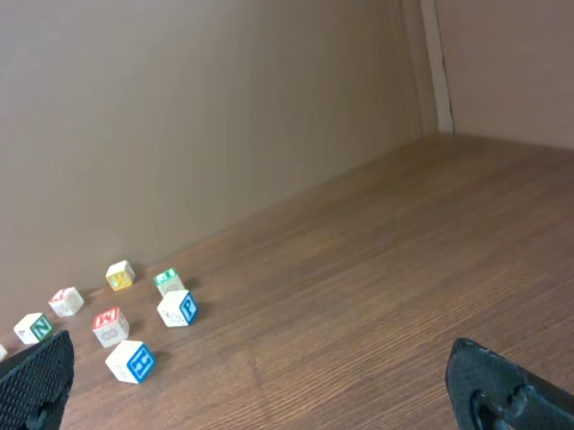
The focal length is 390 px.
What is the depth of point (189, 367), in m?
0.384
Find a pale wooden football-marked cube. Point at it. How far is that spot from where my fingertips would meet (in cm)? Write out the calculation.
Where the fingertips would meet: at (259, 356), depth: about 9.5 cm
Pale wooden football-marked cube: at (129, 362), depth: about 38.4 cm
Ahead = object depth - fingertip depth = 38.4 - 9.5 = 28.9 cm
Right of the fingertips: about -13.0 cm
Down from the fingertips: about 11.3 cm
Total distance = sqrt(ahead^2 + right^2 + down^2) = sqrt(28.9^2 + (-13.0)^2 + 11.3^2) = 33.6 cm
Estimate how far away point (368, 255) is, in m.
0.447
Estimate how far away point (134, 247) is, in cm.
61.8
